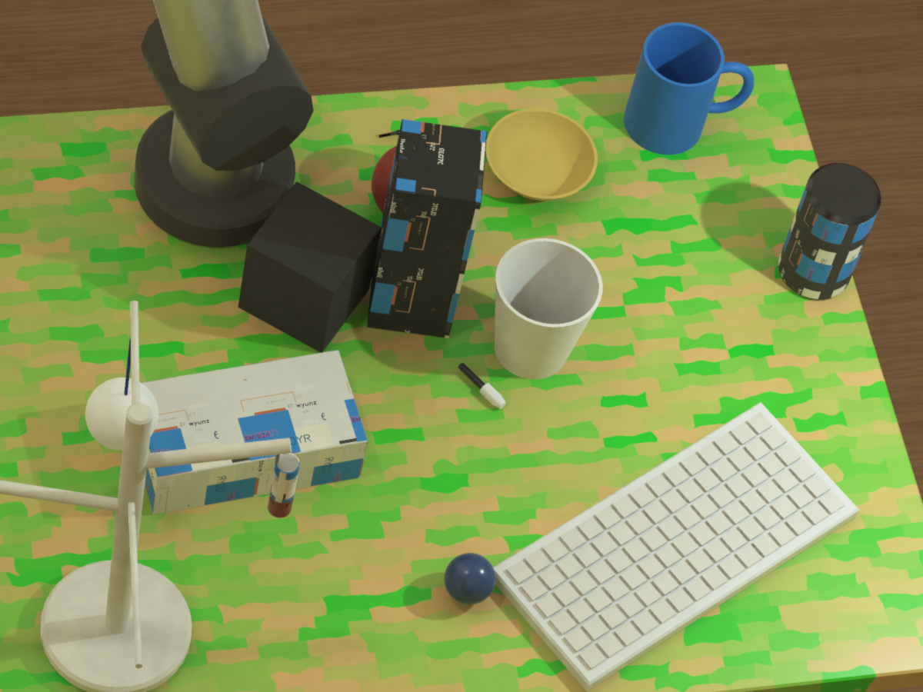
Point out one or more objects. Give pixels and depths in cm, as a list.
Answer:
- can (829, 231): 287.3 cm

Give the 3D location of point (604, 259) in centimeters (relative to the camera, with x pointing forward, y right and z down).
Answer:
(295.2, 12.6, -7.7)

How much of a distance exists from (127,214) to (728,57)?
1526mm

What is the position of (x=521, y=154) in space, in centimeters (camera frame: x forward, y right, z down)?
(300.0, 5.4, -17.3)

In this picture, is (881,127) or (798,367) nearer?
(798,367)

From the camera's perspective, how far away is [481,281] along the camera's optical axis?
9.580 feet

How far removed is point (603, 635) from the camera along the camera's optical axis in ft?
8.928

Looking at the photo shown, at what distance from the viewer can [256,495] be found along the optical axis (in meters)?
2.764

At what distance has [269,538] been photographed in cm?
274.5

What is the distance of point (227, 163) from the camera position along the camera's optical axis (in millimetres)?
2809

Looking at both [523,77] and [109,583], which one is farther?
[523,77]

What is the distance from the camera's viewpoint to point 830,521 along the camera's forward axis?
2814mm

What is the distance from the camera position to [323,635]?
270.1 cm

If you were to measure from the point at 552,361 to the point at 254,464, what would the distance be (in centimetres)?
28.8

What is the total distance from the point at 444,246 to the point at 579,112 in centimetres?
32.4

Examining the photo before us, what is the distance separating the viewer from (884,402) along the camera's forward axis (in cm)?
290.8

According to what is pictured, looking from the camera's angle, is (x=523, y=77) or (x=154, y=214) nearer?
(x=154, y=214)

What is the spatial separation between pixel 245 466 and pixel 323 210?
0.244m
